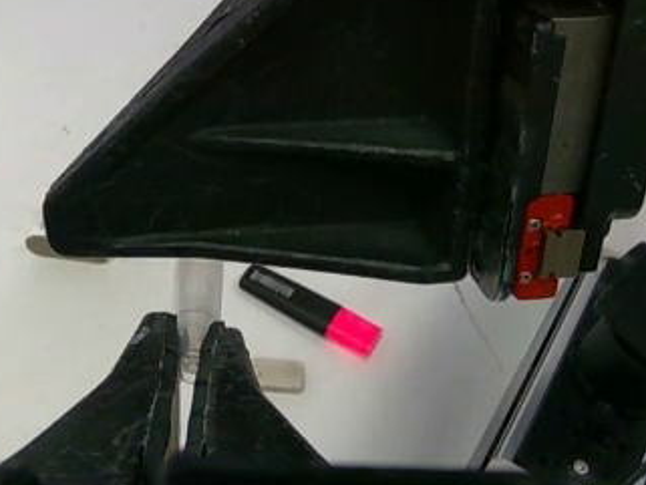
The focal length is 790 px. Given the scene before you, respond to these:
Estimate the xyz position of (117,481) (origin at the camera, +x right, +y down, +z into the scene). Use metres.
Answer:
(-0.019, 0.023, 0.072)

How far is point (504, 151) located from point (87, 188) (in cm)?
7.6

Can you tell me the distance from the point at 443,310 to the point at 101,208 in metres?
0.466

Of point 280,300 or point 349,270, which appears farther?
point 280,300

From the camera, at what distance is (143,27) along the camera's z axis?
2.387 ft

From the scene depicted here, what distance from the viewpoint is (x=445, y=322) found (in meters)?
0.587

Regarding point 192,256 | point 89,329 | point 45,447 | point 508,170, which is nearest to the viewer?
point 45,447

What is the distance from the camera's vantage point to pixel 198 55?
0.139 m

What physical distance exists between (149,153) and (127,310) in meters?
0.421

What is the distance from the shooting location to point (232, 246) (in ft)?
0.506

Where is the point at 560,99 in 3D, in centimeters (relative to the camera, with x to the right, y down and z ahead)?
(3.7, -2.2, 12.8)

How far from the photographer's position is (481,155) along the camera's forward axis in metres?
0.142

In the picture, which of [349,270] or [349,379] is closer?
[349,270]

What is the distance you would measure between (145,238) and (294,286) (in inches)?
16.36

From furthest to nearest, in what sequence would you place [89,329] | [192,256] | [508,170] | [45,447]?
1. [89,329]
2. [192,256]
3. [508,170]
4. [45,447]

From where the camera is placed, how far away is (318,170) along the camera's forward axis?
15.2 cm

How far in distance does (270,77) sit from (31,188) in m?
0.504

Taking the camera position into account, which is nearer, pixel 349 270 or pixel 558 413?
pixel 349 270

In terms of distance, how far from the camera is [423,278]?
0.500 ft

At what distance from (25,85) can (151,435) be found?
0.640 m

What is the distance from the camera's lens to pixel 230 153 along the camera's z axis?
0.149 meters

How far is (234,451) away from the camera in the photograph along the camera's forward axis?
8.3cm

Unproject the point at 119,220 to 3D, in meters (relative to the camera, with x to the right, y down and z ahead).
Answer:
(-0.040, -0.004, 0.152)
